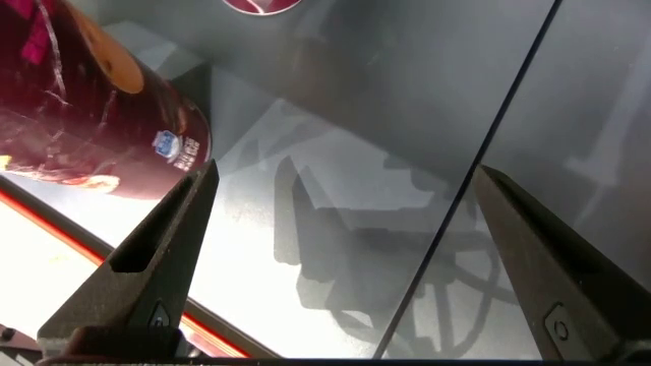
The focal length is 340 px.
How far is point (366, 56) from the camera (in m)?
0.220
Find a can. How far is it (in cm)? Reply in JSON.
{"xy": [103, 131], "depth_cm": 11.8}
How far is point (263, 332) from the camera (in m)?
0.185
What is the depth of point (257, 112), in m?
0.215
